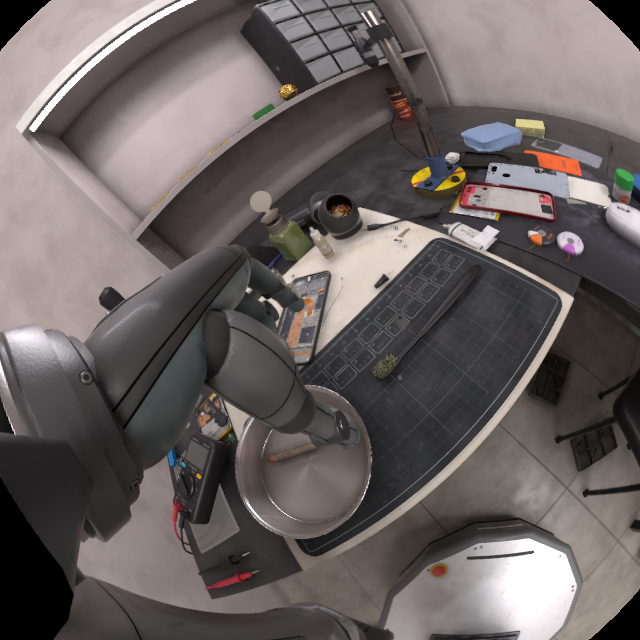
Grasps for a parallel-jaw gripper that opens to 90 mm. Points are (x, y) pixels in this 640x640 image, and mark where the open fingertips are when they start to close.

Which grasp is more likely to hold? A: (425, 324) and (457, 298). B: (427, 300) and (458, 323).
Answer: B

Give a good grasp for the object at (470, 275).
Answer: [[426, 312], [443, 325]]

